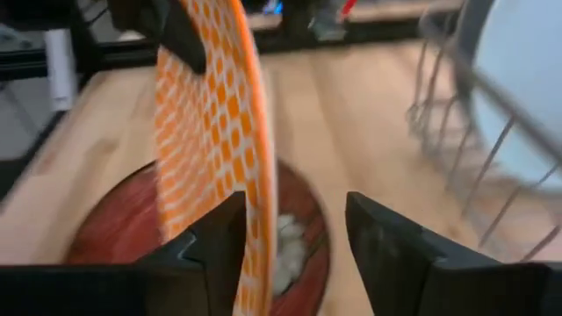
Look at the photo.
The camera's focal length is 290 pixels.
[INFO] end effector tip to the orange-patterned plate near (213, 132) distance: 67mm.
